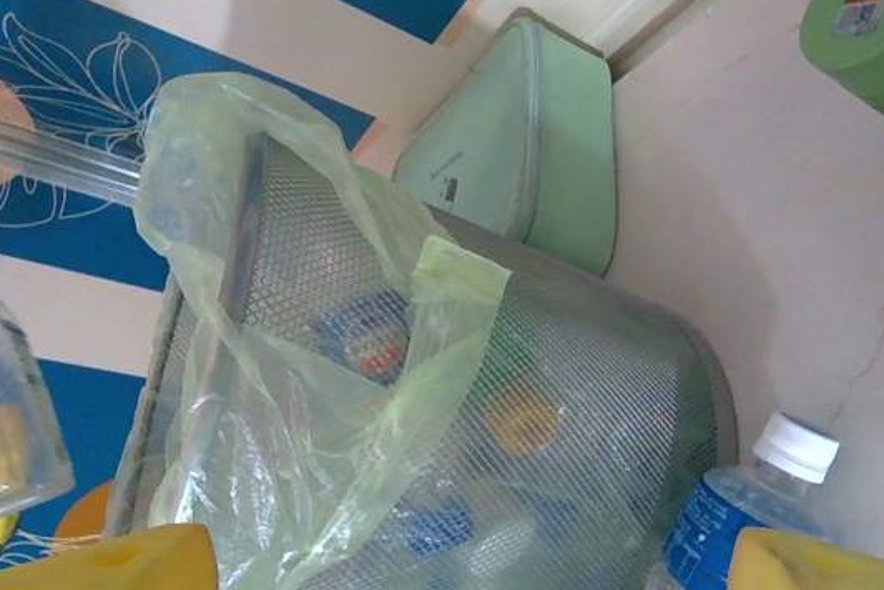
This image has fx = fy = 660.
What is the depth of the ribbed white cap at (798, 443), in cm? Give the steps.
Physical size ~ 2.1 cm
Endpoints: (785, 471), (807, 428)
Size in pixels = sqrt((807 - 785)**2 + (471 - 428)**2) = 48 px
Distance = focal length * physical size / size in pixels = 660 * 2.1 / 48 = 28.9 cm
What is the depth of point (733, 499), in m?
0.287
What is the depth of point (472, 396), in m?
0.283
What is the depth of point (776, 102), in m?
0.391
